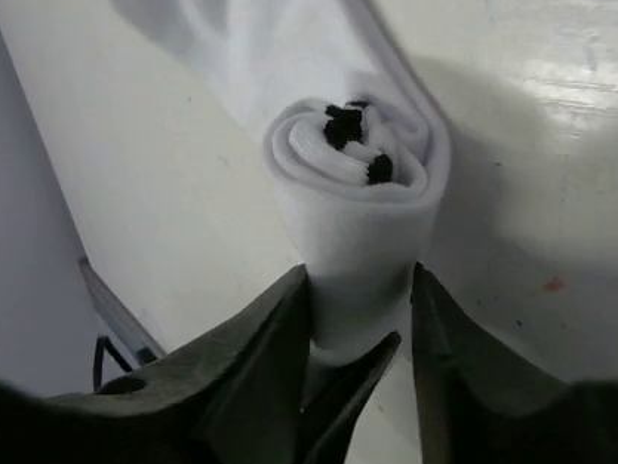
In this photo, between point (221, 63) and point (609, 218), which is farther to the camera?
point (221, 63)

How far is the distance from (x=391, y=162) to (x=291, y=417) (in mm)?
60

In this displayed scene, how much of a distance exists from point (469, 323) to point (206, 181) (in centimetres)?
20.3

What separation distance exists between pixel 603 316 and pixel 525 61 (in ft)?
0.19

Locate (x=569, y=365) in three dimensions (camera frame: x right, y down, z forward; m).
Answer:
(0.062, 0.032, 0.134)

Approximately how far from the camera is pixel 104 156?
43.8 centimetres

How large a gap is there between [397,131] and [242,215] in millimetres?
141

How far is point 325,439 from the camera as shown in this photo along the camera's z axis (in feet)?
0.46

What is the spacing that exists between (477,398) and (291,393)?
69mm

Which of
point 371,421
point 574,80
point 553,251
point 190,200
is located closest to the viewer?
point 574,80

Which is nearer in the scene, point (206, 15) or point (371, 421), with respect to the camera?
point (206, 15)

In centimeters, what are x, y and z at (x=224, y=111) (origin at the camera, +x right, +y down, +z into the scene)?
(-3.3, -4.8, 23.7)

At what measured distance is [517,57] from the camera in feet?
0.37

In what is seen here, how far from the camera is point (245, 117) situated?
0.19 metres

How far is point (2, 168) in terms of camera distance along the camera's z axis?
0.66 meters

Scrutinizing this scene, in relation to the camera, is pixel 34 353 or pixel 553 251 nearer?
pixel 553 251

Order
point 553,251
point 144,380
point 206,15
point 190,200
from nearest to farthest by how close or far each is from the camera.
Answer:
1. point 144,380
2. point 553,251
3. point 206,15
4. point 190,200

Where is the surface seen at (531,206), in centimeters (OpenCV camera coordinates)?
(4.9, -0.6, 12.4)

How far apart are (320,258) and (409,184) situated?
0.087 feet

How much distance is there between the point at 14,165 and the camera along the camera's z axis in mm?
660

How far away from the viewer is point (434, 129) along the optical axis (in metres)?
0.13

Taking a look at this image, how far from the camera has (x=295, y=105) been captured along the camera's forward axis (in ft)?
0.51

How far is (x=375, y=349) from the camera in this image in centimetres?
15.8
